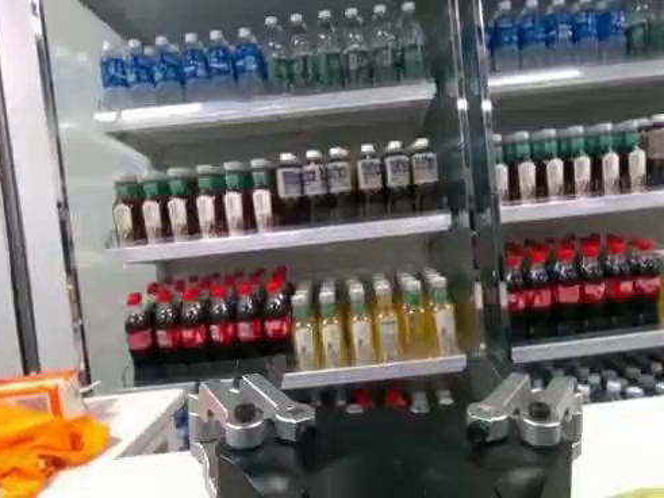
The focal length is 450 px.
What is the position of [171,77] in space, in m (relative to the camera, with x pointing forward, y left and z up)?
(1.208, 0.427, 0.455)

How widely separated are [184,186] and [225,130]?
228 mm

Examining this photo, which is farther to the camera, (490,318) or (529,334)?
(529,334)

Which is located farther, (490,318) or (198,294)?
(198,294)

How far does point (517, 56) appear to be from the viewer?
3.943 ft

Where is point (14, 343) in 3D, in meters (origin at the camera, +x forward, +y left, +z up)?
(1.787, 1.245, -0.369)

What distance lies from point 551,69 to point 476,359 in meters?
0.805

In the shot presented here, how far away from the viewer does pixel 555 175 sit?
3.789ft

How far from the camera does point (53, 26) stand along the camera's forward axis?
1.236m

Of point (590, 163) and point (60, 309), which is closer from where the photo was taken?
point (590, 163)

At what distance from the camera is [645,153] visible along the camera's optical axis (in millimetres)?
1156

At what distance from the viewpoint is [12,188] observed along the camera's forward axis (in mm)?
1768

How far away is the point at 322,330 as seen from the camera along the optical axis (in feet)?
3.772

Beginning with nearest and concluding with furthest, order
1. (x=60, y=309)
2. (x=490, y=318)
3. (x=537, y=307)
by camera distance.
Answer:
(x=490, y=318) < (x=537, y=307) < (x=60, y=309)

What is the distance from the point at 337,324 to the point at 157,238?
20.59 inches

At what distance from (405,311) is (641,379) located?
69.0 cm

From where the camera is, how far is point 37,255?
1.777m

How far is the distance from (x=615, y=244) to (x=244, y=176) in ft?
3.294

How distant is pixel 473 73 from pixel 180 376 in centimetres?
104.6

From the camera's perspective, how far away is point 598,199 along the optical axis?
3.690ft

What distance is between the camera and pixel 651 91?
129.7 centimetres

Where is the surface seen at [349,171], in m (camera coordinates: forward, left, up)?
(1.176, -0.047, 0.204)

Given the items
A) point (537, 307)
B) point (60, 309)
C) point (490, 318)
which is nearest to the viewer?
point (490, 318)
